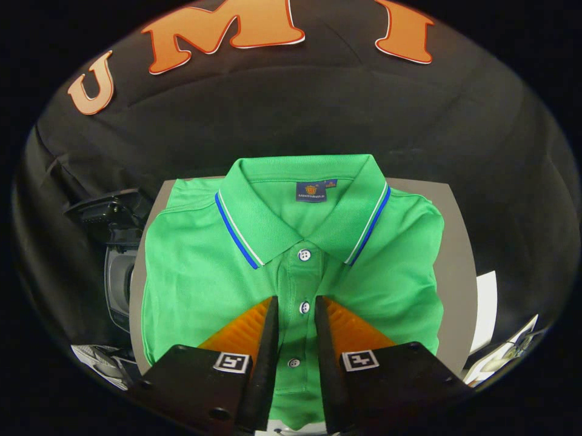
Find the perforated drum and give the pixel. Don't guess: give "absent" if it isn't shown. absent
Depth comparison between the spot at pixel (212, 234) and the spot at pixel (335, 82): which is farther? The spot at pixel (335, 82), I'd say.
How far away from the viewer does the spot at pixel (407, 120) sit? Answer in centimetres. It's about 44.2 centimetres away.
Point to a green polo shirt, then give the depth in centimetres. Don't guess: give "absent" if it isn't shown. (194, 278), 13.9 centimetres
